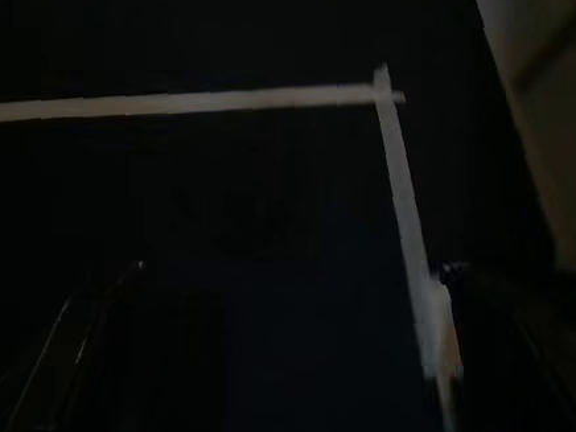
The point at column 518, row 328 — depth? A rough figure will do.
about 8 cm
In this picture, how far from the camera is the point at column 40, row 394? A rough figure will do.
about 7 cm
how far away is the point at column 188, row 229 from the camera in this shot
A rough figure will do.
about 17 cm
